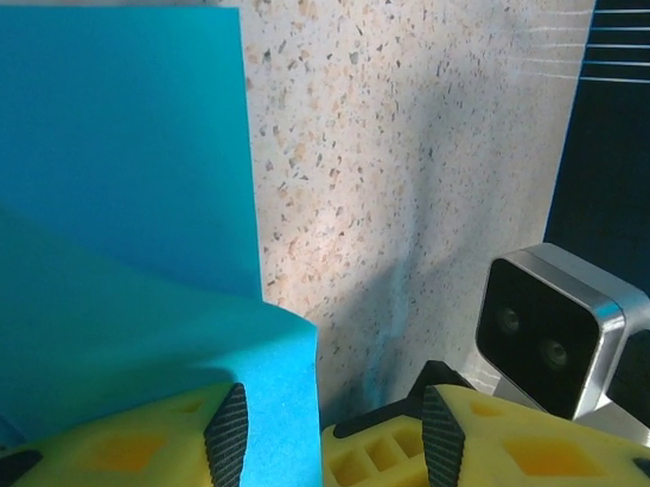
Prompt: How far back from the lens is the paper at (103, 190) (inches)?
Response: around 2.9 inches

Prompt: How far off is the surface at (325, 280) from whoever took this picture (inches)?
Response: around 5.5 inches

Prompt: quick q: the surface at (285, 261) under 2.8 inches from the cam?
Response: no

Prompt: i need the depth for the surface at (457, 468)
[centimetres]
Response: around 7.1 centimetres

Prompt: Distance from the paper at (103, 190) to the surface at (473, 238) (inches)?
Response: around 9.4 inches

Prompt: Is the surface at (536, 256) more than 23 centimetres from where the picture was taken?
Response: no

